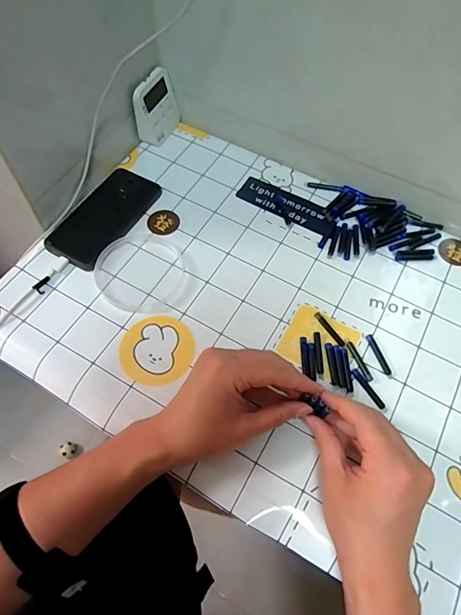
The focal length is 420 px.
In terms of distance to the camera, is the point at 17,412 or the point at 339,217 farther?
the point at 17,412

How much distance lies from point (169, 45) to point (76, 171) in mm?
205

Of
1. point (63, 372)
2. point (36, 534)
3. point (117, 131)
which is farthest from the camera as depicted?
point (117, 131)

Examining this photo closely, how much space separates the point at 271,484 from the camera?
1.264 ft

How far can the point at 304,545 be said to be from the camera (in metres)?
0.369

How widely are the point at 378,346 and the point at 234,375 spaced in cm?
19.4

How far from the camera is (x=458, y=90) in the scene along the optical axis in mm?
415

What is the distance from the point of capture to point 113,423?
0.410m

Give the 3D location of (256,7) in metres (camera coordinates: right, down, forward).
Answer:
(0.028, -0.325, 0.453)

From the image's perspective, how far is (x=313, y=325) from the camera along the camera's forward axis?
46.2cm

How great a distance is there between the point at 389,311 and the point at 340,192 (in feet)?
0.603

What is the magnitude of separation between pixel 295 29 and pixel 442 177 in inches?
9.40

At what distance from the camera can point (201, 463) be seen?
1.299 ft

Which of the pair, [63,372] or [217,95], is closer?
[63,372]

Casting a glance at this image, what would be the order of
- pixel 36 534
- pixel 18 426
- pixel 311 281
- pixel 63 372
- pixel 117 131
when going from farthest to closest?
pixel 18 426
pixel 117 131
pixel 311 281
pixel 63 372
pixel 36 534

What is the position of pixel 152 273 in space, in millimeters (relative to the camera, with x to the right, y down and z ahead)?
(-91, -40, 488)

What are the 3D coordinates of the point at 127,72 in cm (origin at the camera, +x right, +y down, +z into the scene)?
(-13.0, -29.6, 52.7)

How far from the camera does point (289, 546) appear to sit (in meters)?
0.368

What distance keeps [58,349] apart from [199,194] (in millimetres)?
268

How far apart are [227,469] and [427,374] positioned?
9.08 inches

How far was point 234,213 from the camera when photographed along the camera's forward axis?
21.50 inches

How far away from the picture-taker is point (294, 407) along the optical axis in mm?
374
